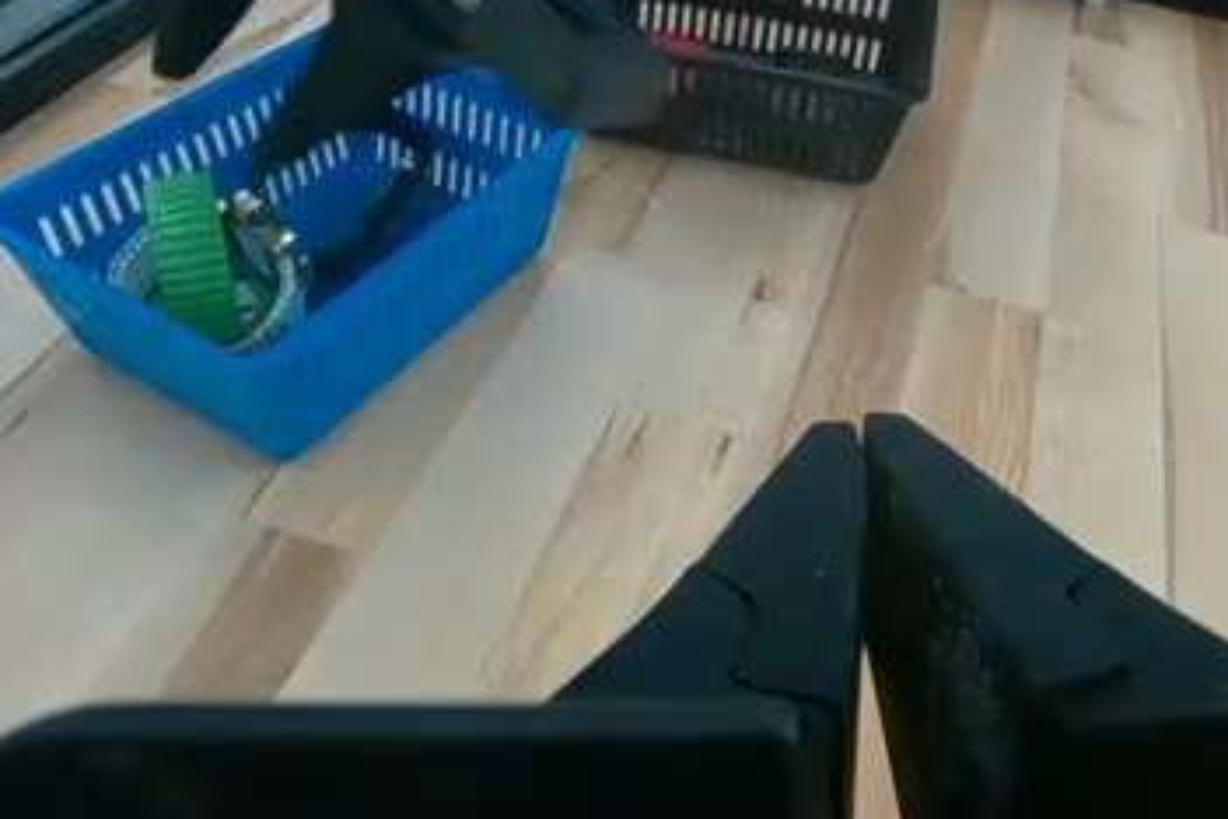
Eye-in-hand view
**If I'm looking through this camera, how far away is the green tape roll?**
314 mm

